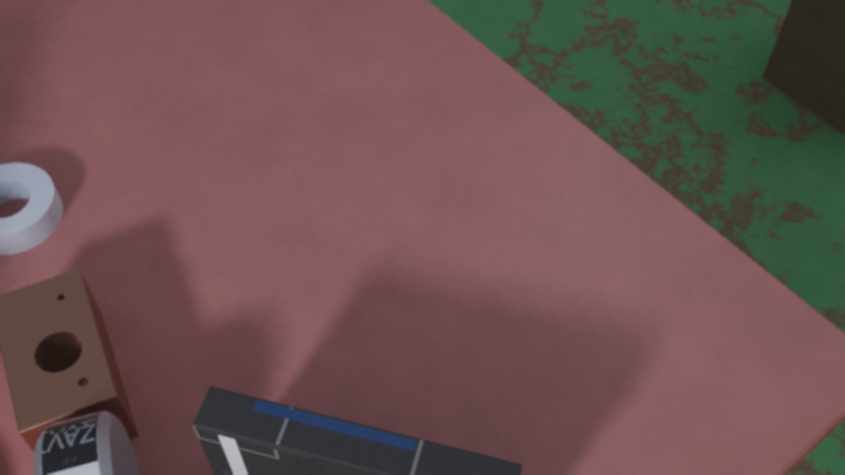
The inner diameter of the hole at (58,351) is 2.5 cm.
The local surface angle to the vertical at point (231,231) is 90°.
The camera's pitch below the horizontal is 53°.
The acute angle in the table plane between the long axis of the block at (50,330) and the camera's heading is 24°.
